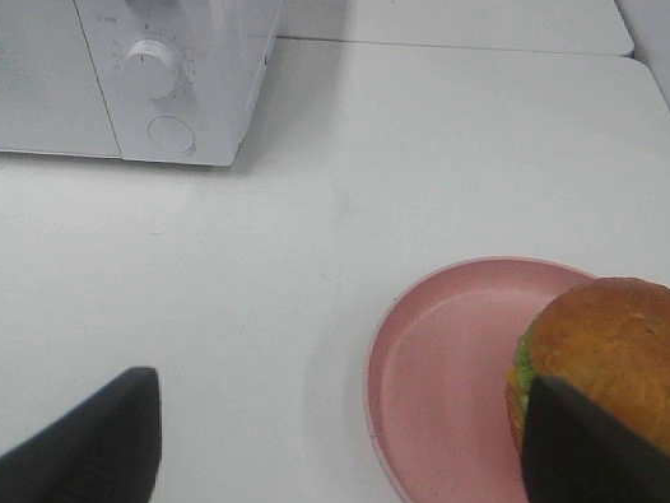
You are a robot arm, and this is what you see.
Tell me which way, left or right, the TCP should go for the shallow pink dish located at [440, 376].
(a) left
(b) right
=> b
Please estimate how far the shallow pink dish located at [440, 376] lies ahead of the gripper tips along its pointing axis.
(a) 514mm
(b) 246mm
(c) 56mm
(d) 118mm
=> b
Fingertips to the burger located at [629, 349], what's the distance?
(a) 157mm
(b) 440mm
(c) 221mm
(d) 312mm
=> c
